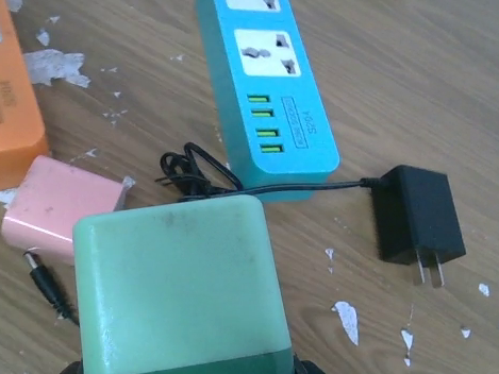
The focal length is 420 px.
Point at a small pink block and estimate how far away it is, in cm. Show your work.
Pixel: (62, 216)
Endpoints: (50, 254), (79, 168)
Apparent span = √((79 − 50)² + (254 − 168)²) = 91 px
Physical span ≈ 4.1 cm
Distance from the camera = focal length × physical span ÷ apparent span = 420 × 4.1 ÷ 91 = 18.9 cm
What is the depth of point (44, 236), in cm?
17.7
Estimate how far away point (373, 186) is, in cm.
23.0
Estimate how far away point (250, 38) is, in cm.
23.5
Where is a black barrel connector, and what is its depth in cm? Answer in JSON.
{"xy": [46, 279], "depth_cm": 18.9}
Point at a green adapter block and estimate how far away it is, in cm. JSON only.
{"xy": [179, 317], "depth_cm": 7.8}
